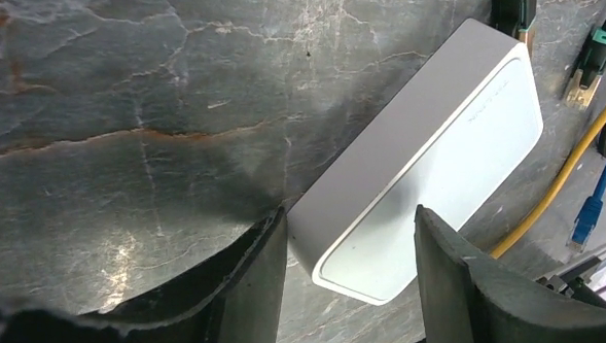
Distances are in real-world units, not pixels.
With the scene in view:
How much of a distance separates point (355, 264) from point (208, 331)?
0.090 meters

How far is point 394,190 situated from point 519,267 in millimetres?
293

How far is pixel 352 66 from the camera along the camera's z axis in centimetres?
13.1

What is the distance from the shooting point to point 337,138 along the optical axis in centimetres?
14.6

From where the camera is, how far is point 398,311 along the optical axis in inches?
10.51

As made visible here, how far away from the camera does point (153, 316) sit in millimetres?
65

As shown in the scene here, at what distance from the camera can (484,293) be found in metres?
0.074

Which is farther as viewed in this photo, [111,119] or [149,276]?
[149,276]

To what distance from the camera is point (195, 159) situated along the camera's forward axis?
0.121 metres

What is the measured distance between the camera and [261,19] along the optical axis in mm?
107

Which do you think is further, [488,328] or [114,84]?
[114,84]

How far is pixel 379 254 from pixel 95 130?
9.8cm

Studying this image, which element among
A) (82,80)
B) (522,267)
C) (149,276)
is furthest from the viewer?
(522,267)

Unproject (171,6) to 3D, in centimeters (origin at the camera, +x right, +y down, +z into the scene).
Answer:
(-2.7, -3.4, 9.5)

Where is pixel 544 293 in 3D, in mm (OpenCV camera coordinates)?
(42, 21, 73)

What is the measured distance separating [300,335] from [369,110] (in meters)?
0.120

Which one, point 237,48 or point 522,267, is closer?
point 237,48

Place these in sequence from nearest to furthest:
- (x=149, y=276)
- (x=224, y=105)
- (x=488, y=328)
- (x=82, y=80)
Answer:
(x=488, y=328) < (x=82, y=80) < (x=224, y=105) < (x=149, y=276)

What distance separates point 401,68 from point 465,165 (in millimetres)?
43

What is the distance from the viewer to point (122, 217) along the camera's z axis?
12.0cm

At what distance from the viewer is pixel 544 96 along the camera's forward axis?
8.29 inches

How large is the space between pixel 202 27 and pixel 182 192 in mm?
46

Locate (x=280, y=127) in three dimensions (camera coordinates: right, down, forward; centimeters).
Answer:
(-0.6, -1.3, 13.0)
